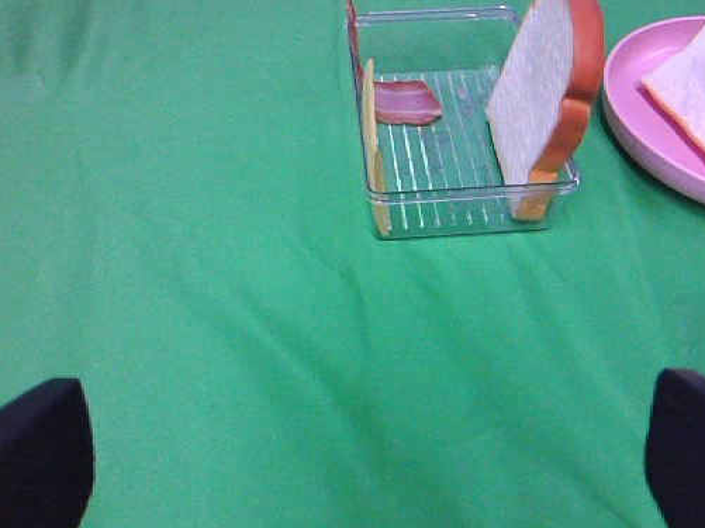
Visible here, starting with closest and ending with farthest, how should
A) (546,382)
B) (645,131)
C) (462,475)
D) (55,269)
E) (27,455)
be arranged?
(27,455) < (462,475) < (546,382) < (55,269) < (645,131)

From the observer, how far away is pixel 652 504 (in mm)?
356

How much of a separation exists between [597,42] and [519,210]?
116 mm

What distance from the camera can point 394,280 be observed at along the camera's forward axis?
1.440 feet

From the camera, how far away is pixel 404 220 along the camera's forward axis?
45.7cm

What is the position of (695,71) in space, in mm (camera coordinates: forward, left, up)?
(513, -257, 144)

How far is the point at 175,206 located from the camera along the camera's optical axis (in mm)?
477

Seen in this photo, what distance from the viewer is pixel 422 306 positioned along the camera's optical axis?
42.8 centimetres

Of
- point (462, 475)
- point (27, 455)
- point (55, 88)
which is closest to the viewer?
point (27, 455)

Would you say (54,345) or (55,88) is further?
(55,88)

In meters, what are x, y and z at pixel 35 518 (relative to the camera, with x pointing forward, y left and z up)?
(0.104, 0.046, -0.037)

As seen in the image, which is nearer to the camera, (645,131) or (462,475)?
(462,475)

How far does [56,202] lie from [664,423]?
0.45 meters

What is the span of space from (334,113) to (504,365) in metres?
0.24

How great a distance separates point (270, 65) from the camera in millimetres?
569

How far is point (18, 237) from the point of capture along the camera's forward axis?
0.46m

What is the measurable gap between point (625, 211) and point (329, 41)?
28.2 cm

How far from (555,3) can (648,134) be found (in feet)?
0.51

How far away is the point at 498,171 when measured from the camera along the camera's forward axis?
495 mm

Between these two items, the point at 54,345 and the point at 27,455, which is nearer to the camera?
the point at 27,455

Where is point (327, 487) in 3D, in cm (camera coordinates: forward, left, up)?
(36.2, 1.3, -11.5)

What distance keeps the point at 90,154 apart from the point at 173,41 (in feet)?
0.46

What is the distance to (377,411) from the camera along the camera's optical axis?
387mm
